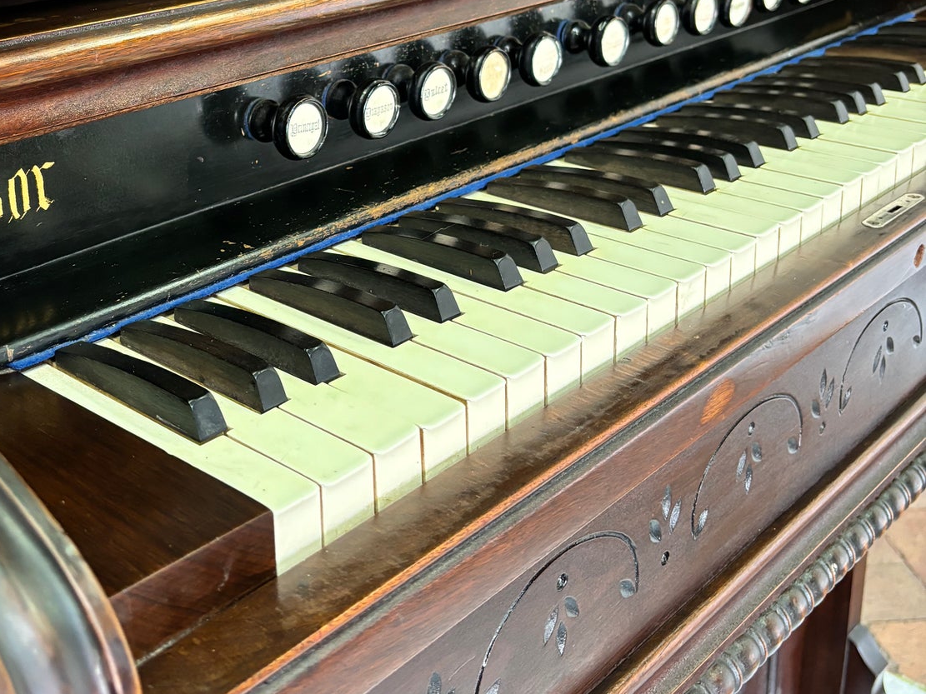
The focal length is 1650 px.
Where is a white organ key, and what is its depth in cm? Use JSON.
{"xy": [215, 464], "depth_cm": 62.3}
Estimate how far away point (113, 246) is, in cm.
74.4
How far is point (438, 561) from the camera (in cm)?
62.0
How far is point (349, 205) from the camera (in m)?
0.816
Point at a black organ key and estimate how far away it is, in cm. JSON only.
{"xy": [208, 362], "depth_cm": 67.7}
